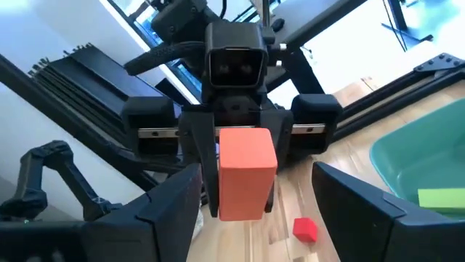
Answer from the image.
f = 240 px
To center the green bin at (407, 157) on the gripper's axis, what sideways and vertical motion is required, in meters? The in-plane displacement from the gripper axis to the green bin at (407, 157) amounts to 0.265 m to the right and 0.116 m down.
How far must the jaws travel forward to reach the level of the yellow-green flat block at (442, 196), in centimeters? Roughly 16.9 cm ahead of the tips.
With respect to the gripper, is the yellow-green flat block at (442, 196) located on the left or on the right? Right, that's it.
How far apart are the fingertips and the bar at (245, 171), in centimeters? It's 2.2 cm.
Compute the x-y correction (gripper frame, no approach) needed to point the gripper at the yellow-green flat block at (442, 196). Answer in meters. Go 0.267 m to the right and 0.137 m down.
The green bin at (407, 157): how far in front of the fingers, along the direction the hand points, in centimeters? 24.5 cm from the fingertips.
